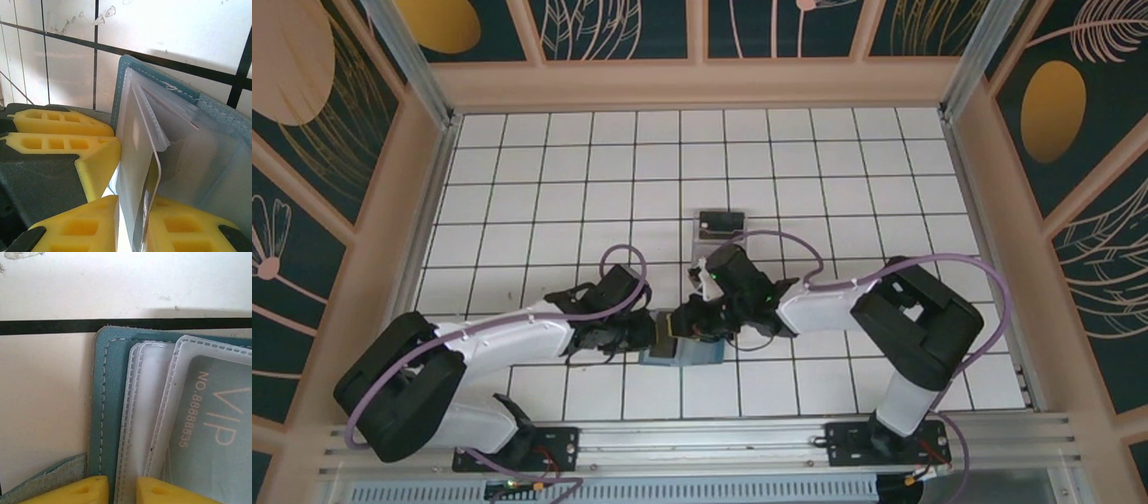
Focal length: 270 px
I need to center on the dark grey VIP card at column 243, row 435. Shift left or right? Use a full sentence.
Relative to the gripper, the dark grey VIP card at column 243, row 435 is on the right.

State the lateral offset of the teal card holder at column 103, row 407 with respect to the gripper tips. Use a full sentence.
To line the gripper up with the teal card holder at column 103, row 407, it needs to move 0.6 cm left.

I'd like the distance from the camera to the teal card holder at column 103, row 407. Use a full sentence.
In this image, the depth of the teal card holder at column 103, row 407 is roughly 8.8 cm.

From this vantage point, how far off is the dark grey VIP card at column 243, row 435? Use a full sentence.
Along the camera's viewing axis, the dark grey VIP card at column 243, row 435 is 10.5 cm out.

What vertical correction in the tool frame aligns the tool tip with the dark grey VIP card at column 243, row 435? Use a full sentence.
The gripper's vertical error to the dark grey VIP card at column 243, row 435, expressed in its own frame, is 1.0 cm up.

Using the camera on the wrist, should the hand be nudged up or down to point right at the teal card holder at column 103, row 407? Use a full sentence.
From the wrist cam's viewpoint, getting the tool on the teal card holder at column 103, row 407 means going up.

